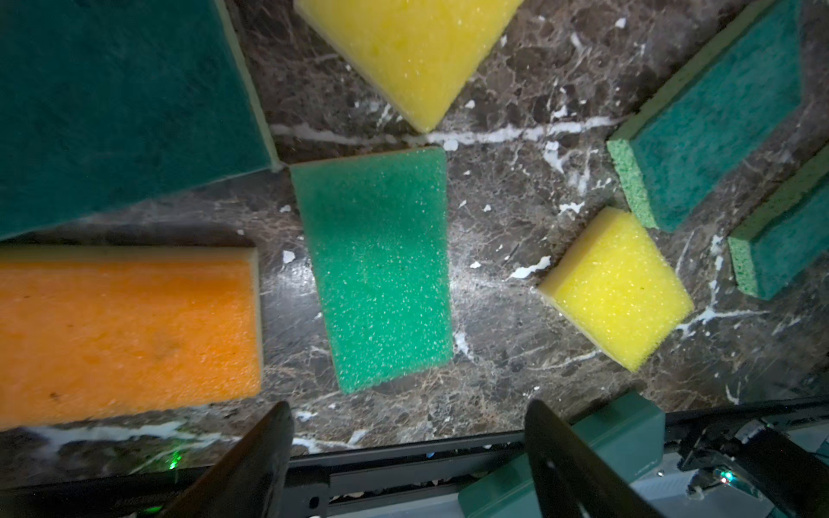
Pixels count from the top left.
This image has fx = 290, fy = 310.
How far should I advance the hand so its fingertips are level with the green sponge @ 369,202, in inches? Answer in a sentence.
Depth-wise, along the approach, the green sponge @ 369,202 lies in front of the fingers by 2.7 in.
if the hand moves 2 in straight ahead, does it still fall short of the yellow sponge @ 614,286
yes
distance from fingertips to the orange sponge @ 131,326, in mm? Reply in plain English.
Straight-line range from the fingertips to the orange sponge @ 131,326: 118 mm.
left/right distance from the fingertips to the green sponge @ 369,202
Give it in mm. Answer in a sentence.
Measured sideways from the fingers, the position of the green sponge @ 369,202 is 15 mm left.
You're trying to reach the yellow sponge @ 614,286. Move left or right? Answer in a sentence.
Measured against the claw, the yellow sponge @ 614,286 lies right.
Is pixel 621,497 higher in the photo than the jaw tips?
No.
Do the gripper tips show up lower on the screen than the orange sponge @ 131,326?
Yes.
